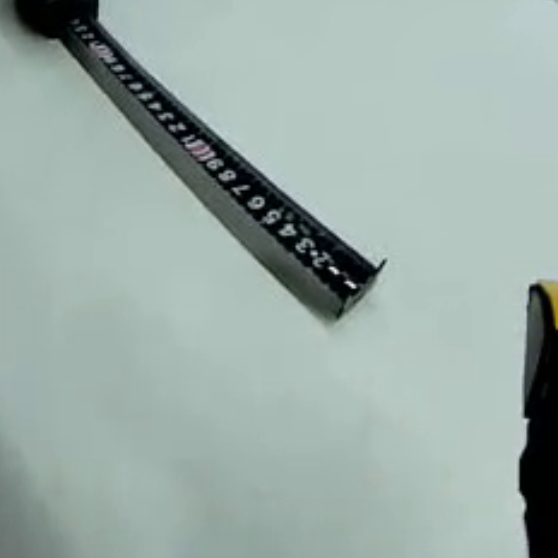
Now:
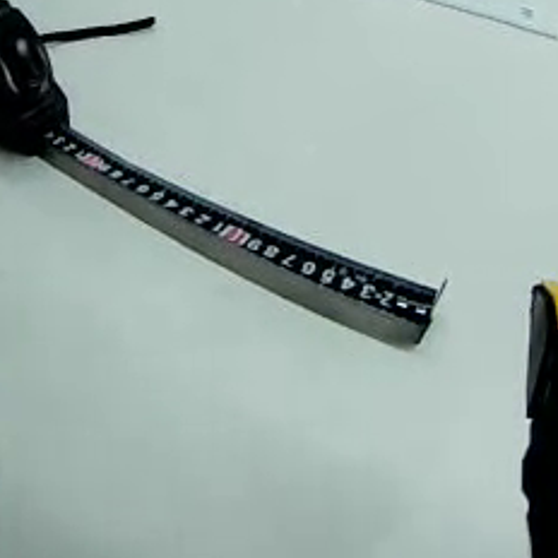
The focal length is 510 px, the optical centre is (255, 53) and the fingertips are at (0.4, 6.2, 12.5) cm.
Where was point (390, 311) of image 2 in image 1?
[318, 274]
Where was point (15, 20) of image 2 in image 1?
out of view
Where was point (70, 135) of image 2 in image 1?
[93, 26]
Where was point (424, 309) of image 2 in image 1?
[355, 282]
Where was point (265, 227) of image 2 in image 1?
[232, 150]
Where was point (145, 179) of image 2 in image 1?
[142, 77]
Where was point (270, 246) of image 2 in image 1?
[229, 170]
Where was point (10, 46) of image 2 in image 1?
out of view
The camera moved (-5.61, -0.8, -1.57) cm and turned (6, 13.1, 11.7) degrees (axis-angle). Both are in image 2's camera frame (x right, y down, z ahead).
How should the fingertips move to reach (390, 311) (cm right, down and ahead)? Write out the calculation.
Match in image 1: (318, 274)
Lens distortion: large, but it mostly cancels out here
Without the rotation = (318, 274) rotated by (-6, -13.1, -11.7) degrees = (253, 331)
Disparity in x = 253 - 390 = -137 px
Pixels from centre = 253 - 255 = -2 px
Depth = (focal length * move right - pixels from centre * move ahead) / disparity = (510 * (-5.61) - (-2) * (-1.57)) / (-137) = (-2861.1 - 3.14) / (-137) = -2864.24 / (-137) = 20.9 cm
Right of the camera ≈ 6.3 cm
Down from the camera ≈ 12.0 cm
From the fingertips = (right, down, depth) - fingertips = (6.3, 12.0, 20.9) - (0.4, 6.2, 12.5) = (5.9, 5.8, 8.4) cm
Between the fingers? no
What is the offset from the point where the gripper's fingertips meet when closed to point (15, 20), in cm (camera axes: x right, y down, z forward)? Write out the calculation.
Match in image 1: out of view, so can't triangulate
Depth by eye ≈ 28.6 cm
Right of the camera ≈ -14.6 cm
Down from the camera ≈ -2.0 cm
From the fingertips = (right, down, depth) - fingertips = (-14.6, -2.0, 28.6) - (0.4, 6.2, 12.5) = (-15.0, -8.2, 16.1) cm
Between the fingers? no
